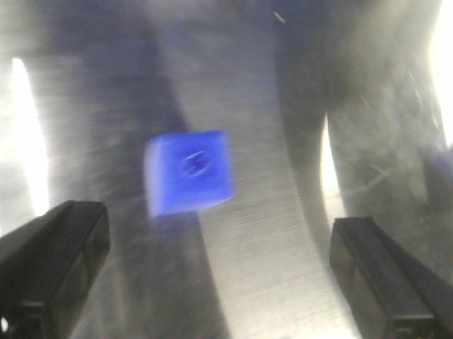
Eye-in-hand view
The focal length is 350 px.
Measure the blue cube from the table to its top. 6.6 cm
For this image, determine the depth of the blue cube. 20.2 cm
